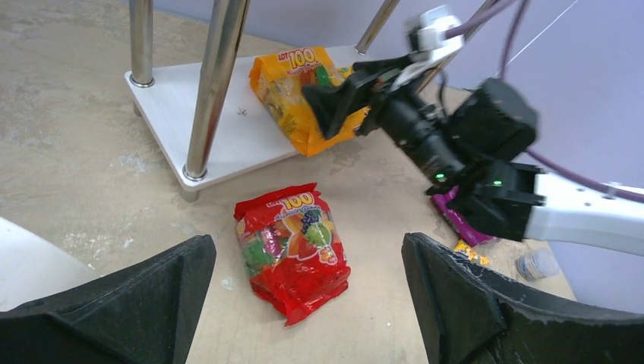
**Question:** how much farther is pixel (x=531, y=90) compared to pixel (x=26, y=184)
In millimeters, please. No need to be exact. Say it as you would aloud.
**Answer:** five hundred five millimetres

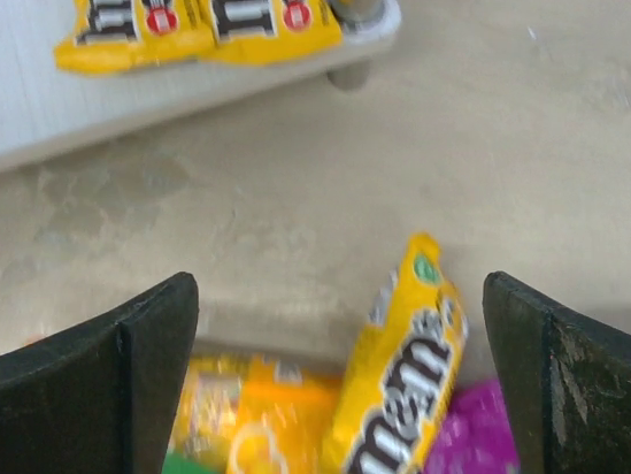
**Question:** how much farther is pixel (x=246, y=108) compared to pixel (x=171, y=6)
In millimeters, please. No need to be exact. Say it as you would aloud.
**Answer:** eighty-seven millimetres

